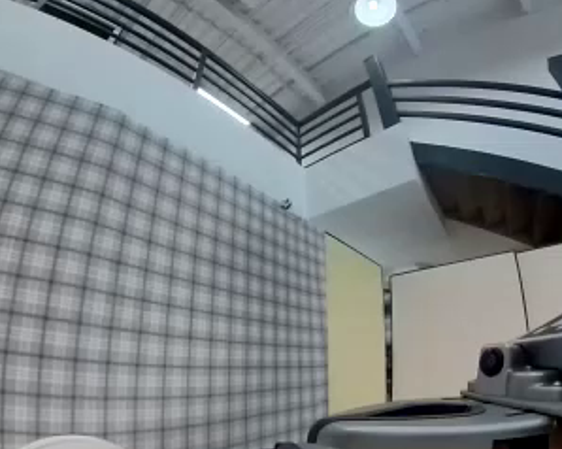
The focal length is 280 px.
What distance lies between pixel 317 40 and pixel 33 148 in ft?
13.601

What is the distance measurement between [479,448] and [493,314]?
194.3cm

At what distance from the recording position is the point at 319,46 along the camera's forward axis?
12.732ft

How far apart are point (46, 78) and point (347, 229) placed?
102.44 inches

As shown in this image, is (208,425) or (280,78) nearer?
(208,425)

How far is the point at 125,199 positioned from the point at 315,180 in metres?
2.292

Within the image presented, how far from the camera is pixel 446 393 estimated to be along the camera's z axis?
4.782 feet

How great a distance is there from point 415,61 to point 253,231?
4.254 m

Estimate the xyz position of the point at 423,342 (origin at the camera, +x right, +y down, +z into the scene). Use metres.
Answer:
(0.975, 0.747, 1.699)

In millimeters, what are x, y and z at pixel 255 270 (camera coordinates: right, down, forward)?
(-90, 163, 1007)

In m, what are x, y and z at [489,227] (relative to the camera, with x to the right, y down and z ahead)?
(2.359, -0.075, 2.928)

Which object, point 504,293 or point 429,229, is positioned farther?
point 429,229

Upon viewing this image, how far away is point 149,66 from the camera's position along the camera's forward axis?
1887mm

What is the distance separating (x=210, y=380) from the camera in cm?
70.1

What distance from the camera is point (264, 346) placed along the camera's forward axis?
2.984ft

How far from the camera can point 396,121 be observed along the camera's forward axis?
7.840 feet

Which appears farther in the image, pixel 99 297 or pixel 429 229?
pixel 429 229

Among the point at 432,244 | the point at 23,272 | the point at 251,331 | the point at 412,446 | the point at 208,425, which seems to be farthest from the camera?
the point at 432,244

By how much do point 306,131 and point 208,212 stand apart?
2.675 m

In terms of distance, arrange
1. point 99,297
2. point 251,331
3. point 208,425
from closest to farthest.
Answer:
point 99,297 → point 208,425 → point 251,331

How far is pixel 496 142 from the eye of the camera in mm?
1872

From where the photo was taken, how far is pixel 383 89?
258.6cm

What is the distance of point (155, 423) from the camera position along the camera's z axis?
1.762 ft
